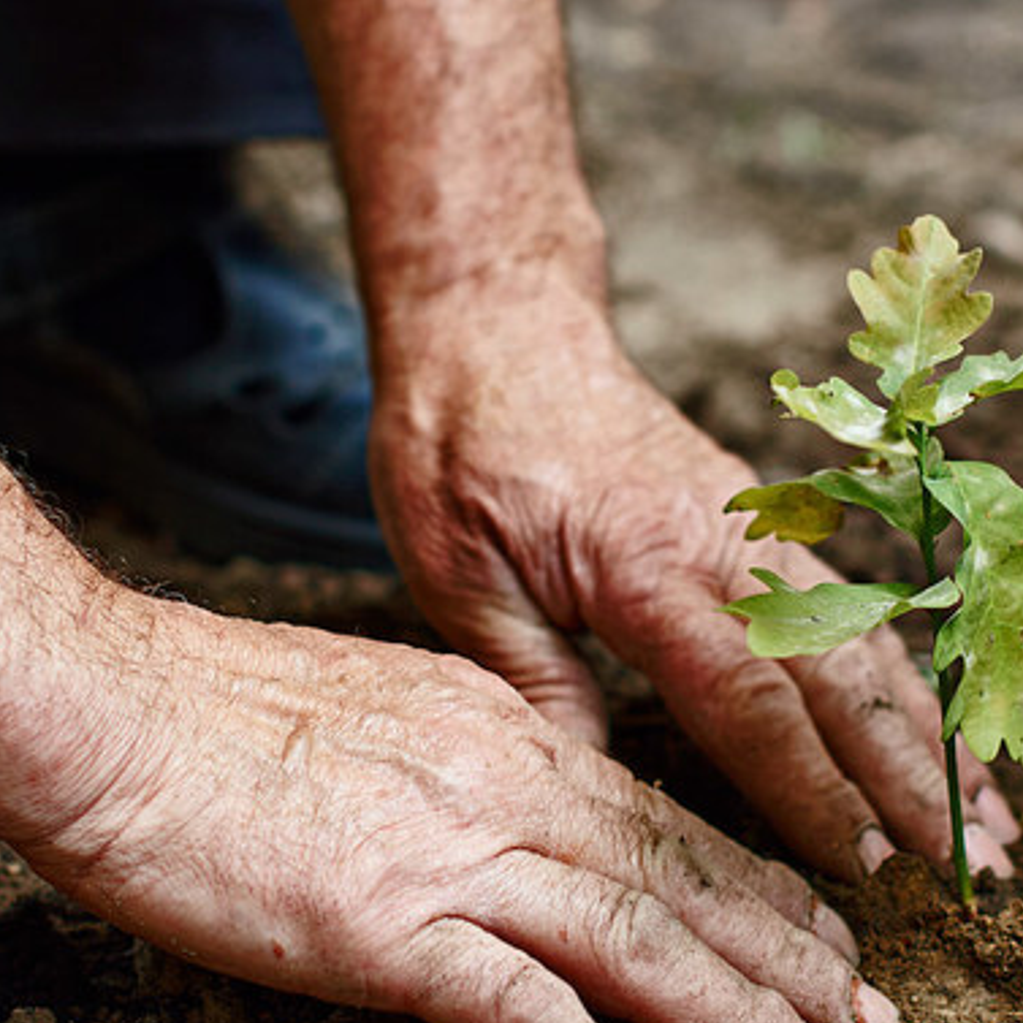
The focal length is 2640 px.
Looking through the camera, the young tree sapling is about 20.2 in away.
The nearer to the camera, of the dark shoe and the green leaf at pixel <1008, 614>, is the green leaf.
